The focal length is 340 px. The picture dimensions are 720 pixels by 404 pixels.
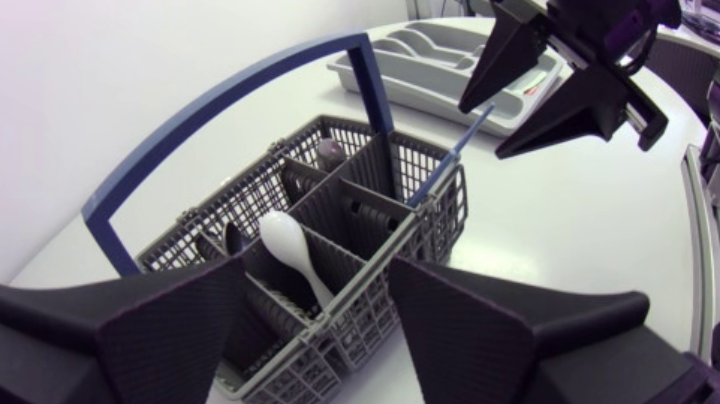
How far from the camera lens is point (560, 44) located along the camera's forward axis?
0.594 ft

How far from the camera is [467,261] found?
311mm

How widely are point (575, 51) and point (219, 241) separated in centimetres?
29.3

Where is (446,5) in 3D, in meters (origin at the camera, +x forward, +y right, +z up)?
(1.381, 0.440, 0.916)

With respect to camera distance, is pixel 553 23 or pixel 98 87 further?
pixel 98 87

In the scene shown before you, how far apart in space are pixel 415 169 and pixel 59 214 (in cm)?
64.1

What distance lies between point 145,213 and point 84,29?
1.207 feet

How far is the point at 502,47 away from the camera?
19.3cm

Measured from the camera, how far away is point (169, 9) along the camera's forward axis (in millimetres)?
526

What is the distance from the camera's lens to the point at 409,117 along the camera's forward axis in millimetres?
503

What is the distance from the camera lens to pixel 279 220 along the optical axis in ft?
0.706

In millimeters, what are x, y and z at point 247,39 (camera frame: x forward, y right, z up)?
(713, -262, 389)

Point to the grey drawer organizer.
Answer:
(442, 62)

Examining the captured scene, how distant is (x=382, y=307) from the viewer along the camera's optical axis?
0.211 meters

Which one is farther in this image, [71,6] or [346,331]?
[71,6]

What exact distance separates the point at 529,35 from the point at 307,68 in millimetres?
626

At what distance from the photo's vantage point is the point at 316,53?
0.186m
